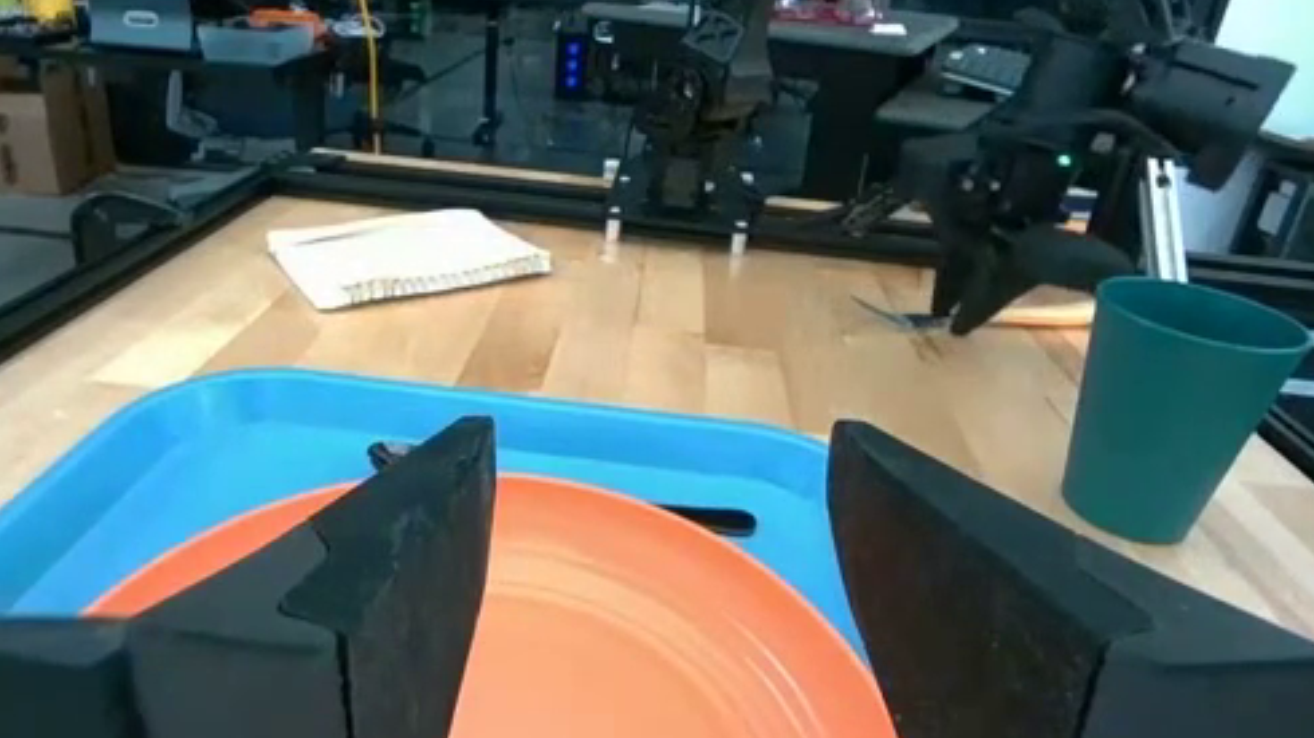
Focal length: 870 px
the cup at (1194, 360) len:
12.5 centimeters
